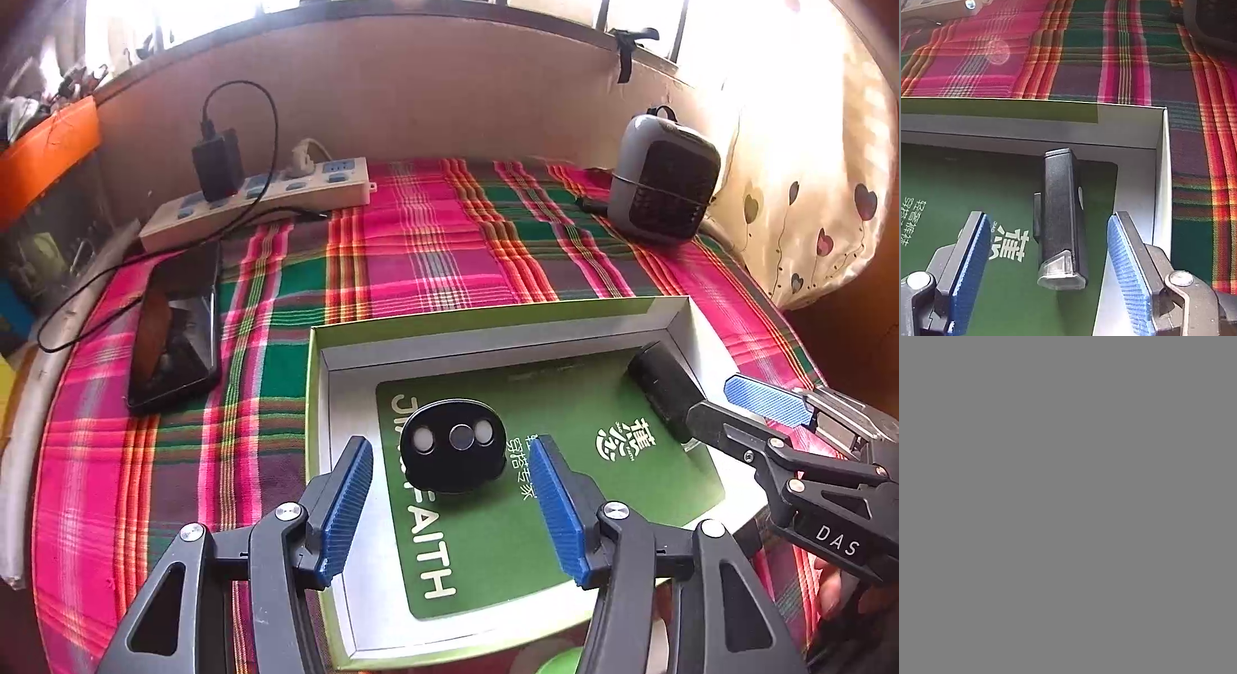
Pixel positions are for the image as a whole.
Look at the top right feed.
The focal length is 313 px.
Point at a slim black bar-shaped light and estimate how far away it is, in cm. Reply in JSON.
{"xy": [1061, 216], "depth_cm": 13.6}
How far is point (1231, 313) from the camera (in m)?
0.066
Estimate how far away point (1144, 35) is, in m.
0.272
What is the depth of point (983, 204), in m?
0.175
